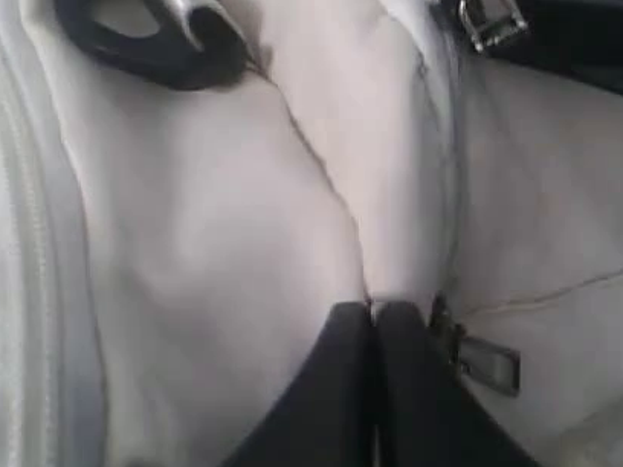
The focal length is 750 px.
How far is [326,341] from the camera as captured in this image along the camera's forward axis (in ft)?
0.34

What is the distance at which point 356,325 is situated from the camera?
0.352 ft

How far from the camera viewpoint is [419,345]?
3.96 inches

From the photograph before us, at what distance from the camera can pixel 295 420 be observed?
8.5cm

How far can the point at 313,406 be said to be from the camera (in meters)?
0.09

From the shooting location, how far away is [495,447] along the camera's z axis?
0.08 meters

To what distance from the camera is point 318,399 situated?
8.9 cm

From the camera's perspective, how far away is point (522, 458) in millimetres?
77

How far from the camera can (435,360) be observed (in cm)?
9.7
